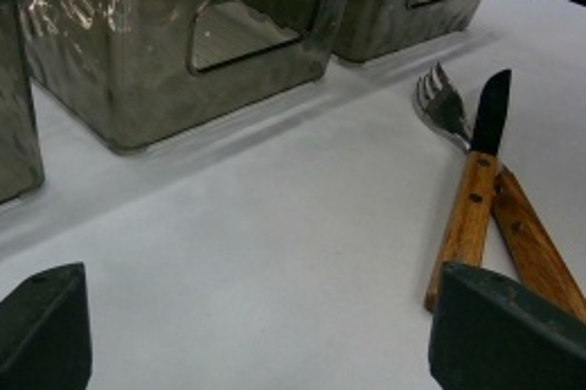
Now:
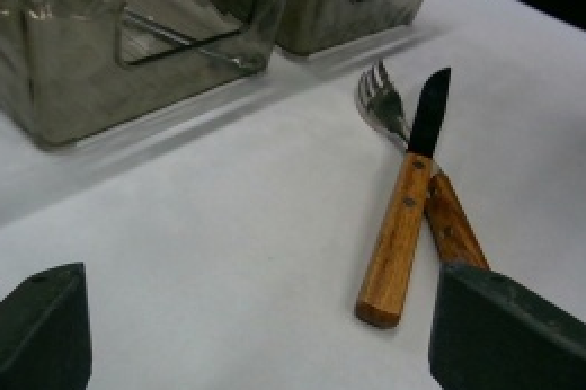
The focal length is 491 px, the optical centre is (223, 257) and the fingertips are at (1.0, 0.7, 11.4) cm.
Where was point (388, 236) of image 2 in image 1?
[456, 231]
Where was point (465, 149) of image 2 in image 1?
[529, 150]
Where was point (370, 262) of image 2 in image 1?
[438, 256]
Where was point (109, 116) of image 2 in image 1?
[178, 122]
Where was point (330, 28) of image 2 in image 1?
[385, 35]
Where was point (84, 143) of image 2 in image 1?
[154, 147]
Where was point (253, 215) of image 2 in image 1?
[318, 213]
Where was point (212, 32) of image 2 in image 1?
[271, 43]
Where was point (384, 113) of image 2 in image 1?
[443, 115]
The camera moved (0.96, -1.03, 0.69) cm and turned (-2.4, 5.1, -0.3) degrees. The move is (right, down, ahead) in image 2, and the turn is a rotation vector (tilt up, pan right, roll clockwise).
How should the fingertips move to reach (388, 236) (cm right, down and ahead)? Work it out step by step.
Match in image 1: (456, 231)
Lens distortion: small
With the camera's turn undone = (456, 231) rotated by (2.4, -5.1, 0.3) degrees = (405, 213)
Parallax in y = 213 - 236 = -23 px
Pixels from centre = 213 - 257 = -44 px
Depth = (focal length * move down - pixels from centre * move ahead) / parallax = (491 * (-1.03) - (-44) * 0.69) / (-23) = (-505.73 - (-30.36)) / (-23) = -475.37 / (-23) = 20.7 cm
Right of the camera = (x - centre x) * depth / focal length = (388 - 223) * 20.7 / 491 = 7.0 cm
Down from the camera = (y - centre y) * depth / focal length = (236 - 257) * 20.7 / 491 = -0.9 cm
Offset = (right, down, depth) - fingertips = (7.0, -0.9, 20.7) - (1.0, 0.7, 11.4) = (6.0, -1.6, 9.3) cm
Between the fingers? no
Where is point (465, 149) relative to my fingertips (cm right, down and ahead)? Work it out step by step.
Match in image 1: (529, 150)
Lens distortion: small, but the parallax is too slight for a reliable depth
Depth by eye ~ 27.6 cm
Right of the camera = (x - centre x) * depth / focal length = (465 - 223) * 27.6 / 491 = 13.6 cm
Down from the camera = (y - centre y) * depth / focal length = (149 - 257) * 27.6 / 491 = -6.1 cm
Offset = (right, down, depth) - fingertips = (13.6, -6.1, 27.6) - (1.0, 0.7, 11.4) = (12.6, -6.8, 16.2) cm
Between the fingers? no
